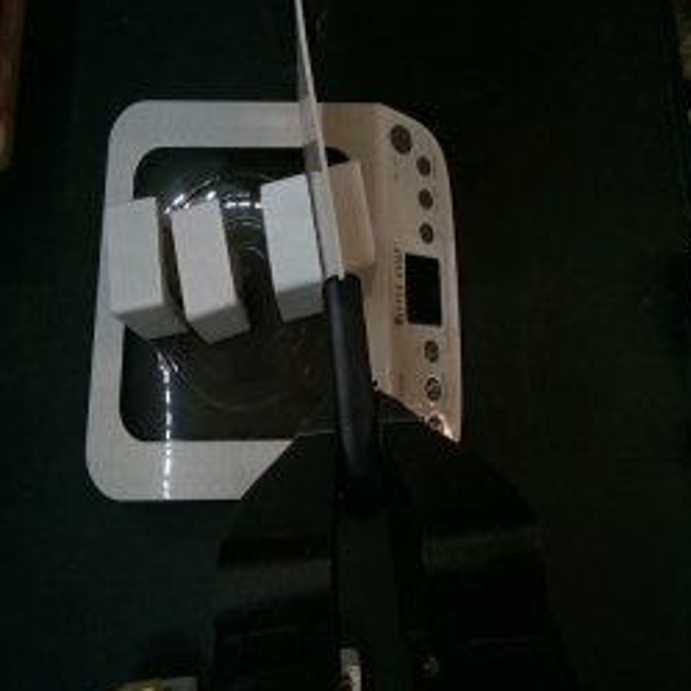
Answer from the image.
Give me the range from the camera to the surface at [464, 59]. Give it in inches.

9.6 inches

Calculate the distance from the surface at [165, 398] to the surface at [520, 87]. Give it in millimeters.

225 millimeters

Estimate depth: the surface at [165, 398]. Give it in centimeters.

19.9 centimeters

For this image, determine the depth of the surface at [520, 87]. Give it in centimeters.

24.2 centimeters

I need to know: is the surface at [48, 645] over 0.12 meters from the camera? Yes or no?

Yes

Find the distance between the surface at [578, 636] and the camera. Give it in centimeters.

20.0 centimeters

